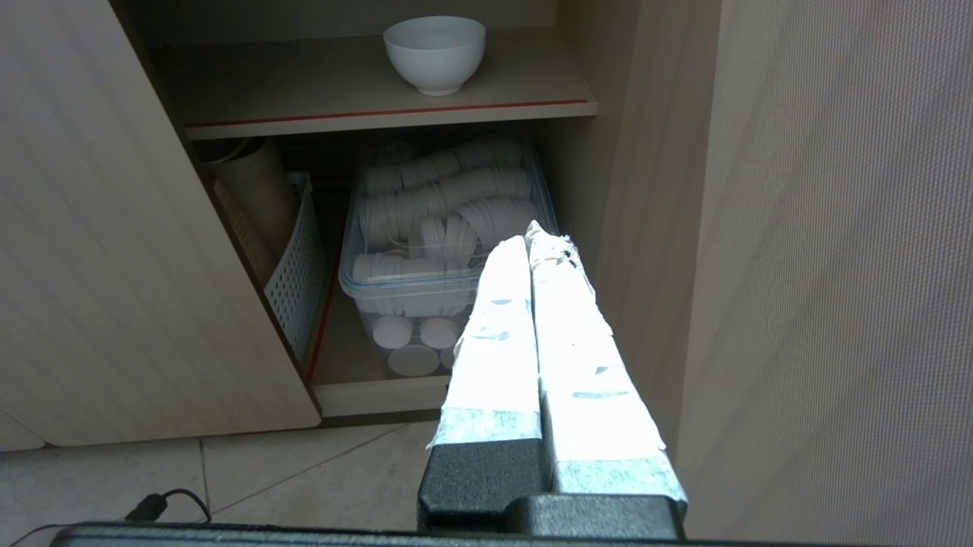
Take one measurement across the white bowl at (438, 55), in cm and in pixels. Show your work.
Actual span ≈ 10.1 cm
Edge pixels: (388, 55), (482, 55)
Apparent span = 482 − 388 = 94 px
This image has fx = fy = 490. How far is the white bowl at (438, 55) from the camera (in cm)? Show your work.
Depth = focal length × actual span / apparent span = 490 × 10.1 / 94 = 52.6 cm
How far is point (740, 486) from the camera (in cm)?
34.3
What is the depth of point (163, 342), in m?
0.591
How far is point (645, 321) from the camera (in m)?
0.464
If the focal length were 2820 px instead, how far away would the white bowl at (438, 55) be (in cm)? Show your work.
Depth = focal length × actual span / apparent span = 2820 × 10.1 / 94 = 303.0 cm
